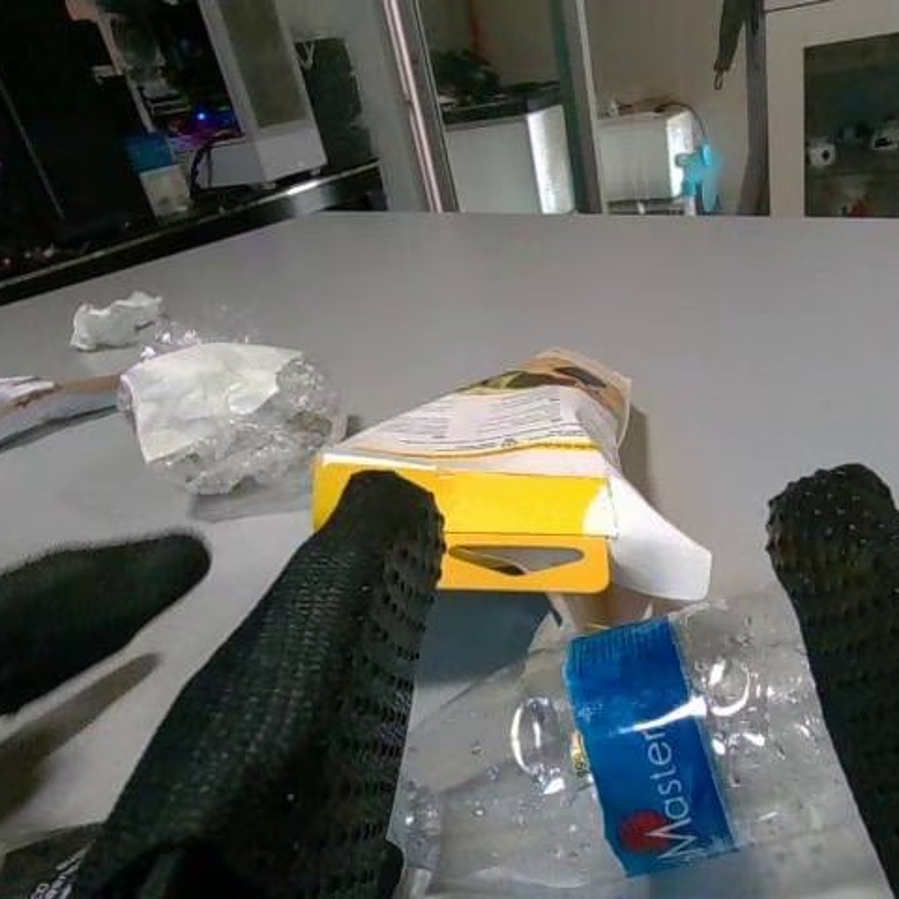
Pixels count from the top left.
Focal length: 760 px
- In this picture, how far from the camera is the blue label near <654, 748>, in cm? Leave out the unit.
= 14.5
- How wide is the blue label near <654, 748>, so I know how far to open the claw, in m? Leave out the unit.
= 0.023
